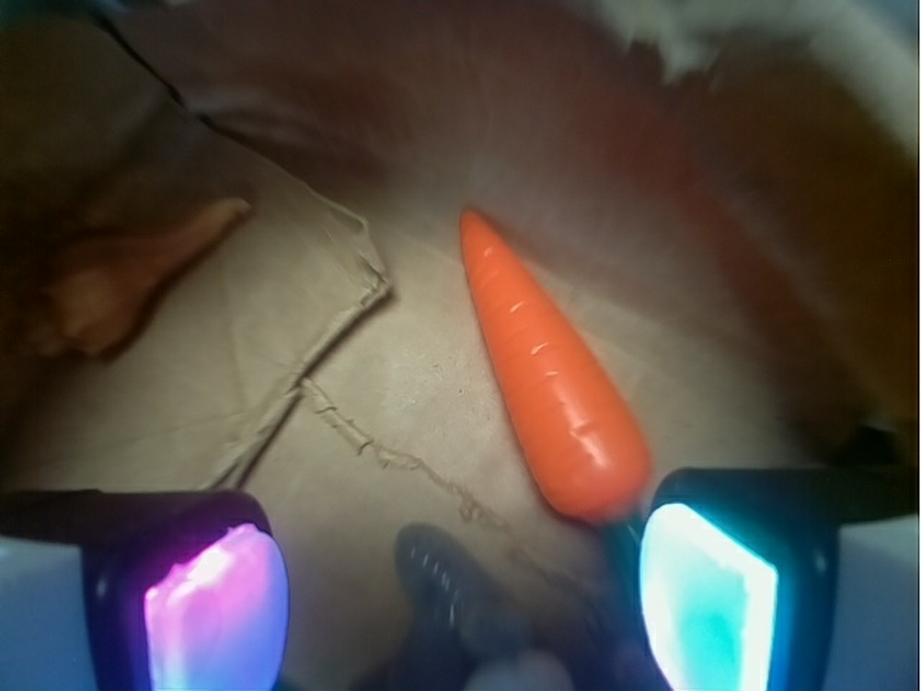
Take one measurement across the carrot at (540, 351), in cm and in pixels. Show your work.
Physical size ≈ 9.6 cm
Endpoints: (479, 214), (615, 519)
Apparent size = √((615 - 479)² + (519 - 214)²) = 334 px
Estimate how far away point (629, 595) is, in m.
0.13
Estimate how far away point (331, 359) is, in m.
0.15
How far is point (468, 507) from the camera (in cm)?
13.6
